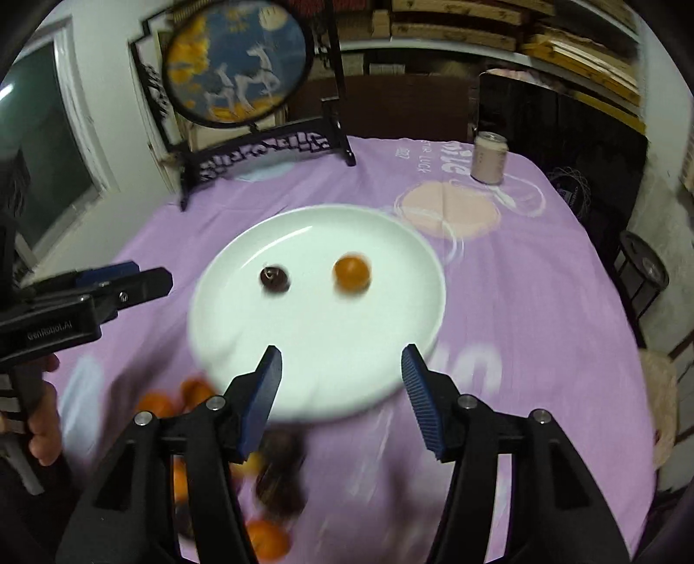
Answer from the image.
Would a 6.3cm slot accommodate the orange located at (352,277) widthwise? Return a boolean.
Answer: True
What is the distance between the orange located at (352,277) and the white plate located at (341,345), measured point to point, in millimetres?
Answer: Roughly 65mm in a straight line.
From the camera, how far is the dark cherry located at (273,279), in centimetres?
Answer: It's about 27.4cm away.
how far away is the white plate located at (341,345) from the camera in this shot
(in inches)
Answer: 9.3in.
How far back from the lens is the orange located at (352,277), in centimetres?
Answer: The orange located at (352,277) sits about 25.3cm away.
